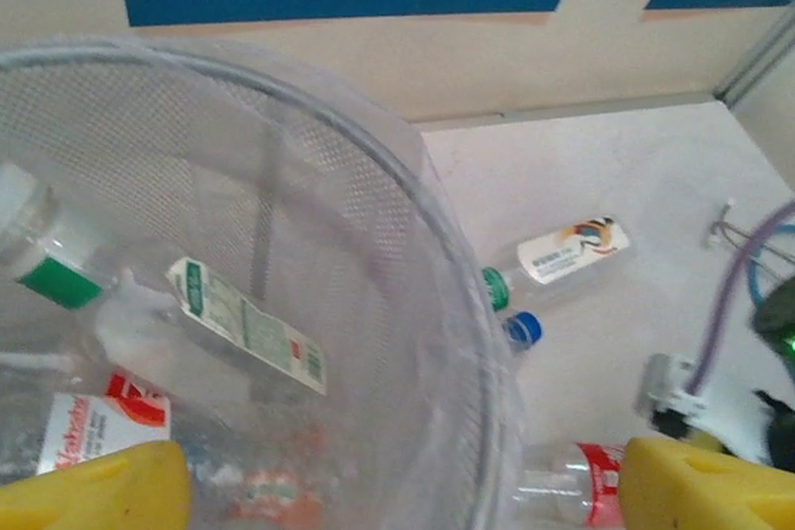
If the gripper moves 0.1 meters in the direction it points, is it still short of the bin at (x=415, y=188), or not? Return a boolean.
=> True
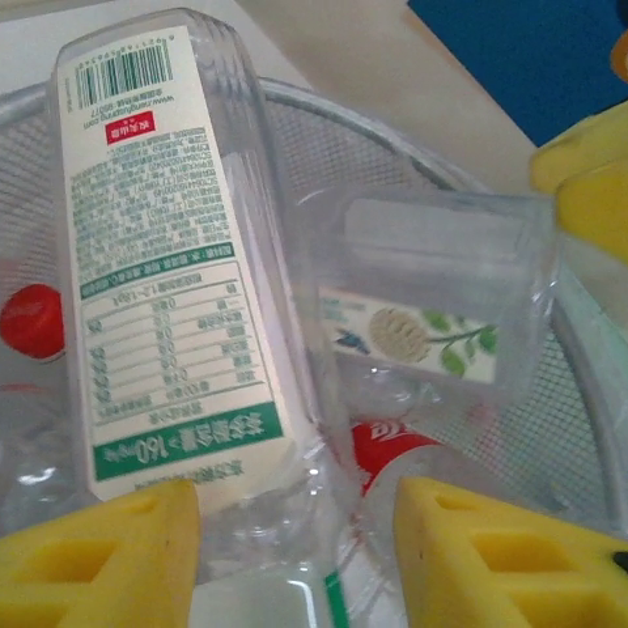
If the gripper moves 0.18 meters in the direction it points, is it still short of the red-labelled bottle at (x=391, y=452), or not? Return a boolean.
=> False
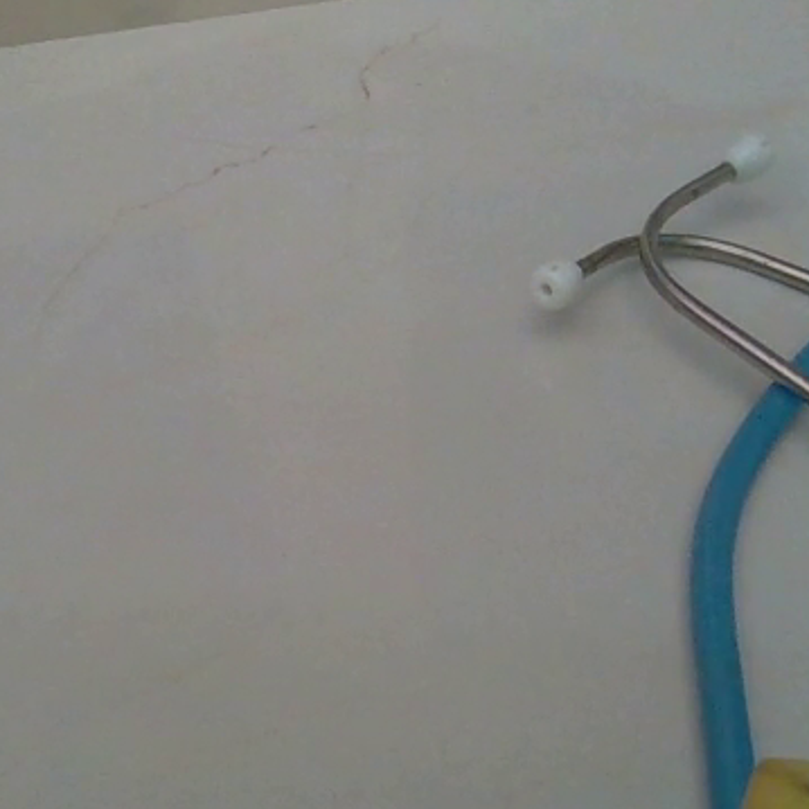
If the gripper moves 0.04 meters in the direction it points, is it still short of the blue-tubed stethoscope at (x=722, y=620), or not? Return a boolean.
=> True
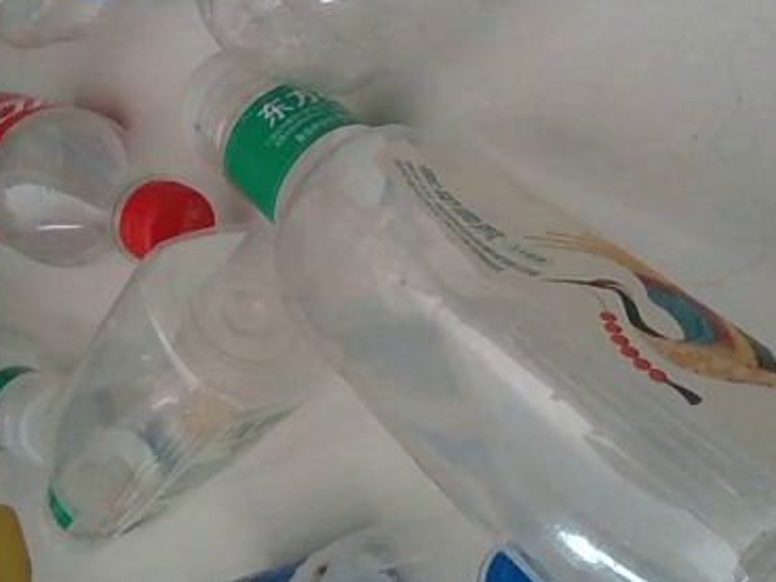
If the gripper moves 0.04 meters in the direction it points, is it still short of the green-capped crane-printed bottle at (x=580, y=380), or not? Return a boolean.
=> True
